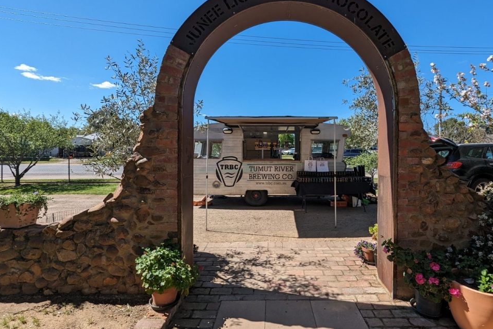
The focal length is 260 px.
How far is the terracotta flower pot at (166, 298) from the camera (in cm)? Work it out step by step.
Opposite edges: (152, 300), (177, 294)
Actual size ≈ 27.7 cm
Apparent size = √((177 − 152)² + (300 − 294)²) = 26 px
Distance from the camera = focal length × actual size / apparent size = 260 × 27.7 / 26 = 277.0 cm
